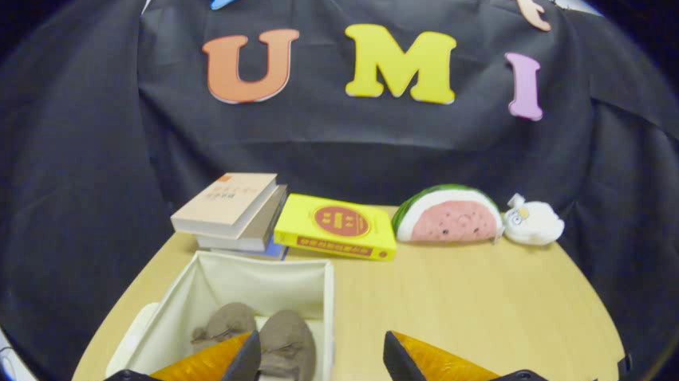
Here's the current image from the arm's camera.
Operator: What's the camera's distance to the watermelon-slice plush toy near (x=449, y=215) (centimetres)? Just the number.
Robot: 55.0
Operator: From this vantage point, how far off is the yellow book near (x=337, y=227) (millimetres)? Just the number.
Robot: 559
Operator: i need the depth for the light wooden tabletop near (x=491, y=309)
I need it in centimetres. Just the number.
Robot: 40.5
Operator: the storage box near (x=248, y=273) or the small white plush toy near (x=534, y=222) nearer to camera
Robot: storage box
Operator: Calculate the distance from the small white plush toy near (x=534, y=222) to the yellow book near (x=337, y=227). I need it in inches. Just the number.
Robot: 21.2
